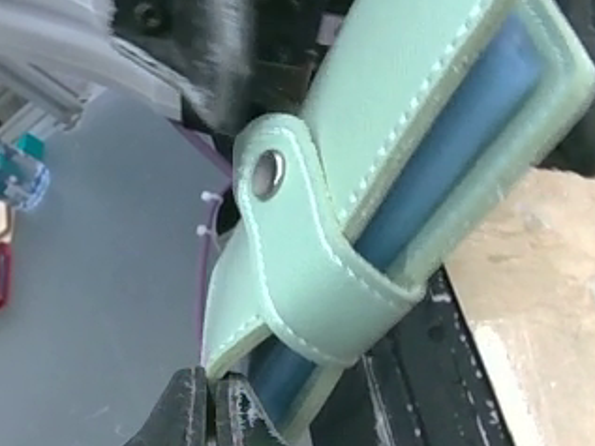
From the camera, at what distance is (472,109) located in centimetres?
11.3

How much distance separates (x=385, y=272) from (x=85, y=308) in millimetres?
547

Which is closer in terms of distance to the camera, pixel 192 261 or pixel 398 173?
pixel 398 173

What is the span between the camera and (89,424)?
1.850 feet

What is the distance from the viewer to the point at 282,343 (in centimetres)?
12.9

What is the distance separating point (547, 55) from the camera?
110 mm

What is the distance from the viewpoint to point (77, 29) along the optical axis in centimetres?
38.8

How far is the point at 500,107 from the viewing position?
0.367 ft

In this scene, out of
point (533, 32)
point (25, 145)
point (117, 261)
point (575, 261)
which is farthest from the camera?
point (25, 145)

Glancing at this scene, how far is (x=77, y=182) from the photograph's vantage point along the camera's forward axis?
722 mm

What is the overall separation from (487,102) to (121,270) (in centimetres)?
54.3

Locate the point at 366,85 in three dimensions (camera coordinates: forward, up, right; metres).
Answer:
(0.125, 0.022, 0.011)

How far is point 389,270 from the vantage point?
0.123 metres

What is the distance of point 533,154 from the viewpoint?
11.4 centimetres

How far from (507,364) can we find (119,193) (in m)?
0.397

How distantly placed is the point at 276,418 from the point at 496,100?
0.222 ft

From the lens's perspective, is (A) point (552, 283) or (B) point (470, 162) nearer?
(B) point (470, 162)

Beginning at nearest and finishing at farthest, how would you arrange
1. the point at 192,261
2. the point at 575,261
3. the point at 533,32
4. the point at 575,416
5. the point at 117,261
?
the point at 533,32 < the point at 575,416 < the point at 575,261 < the point at 192,261 < the point at 117,261

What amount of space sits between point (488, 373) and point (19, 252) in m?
0.508

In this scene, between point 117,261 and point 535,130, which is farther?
point 117,261

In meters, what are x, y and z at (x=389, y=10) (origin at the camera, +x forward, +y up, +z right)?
(0.126, 0.034, 0.015)

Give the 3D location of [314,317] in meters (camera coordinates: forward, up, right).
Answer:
(0.122, -0.016, 0.003)

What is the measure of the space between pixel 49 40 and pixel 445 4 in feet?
1.093
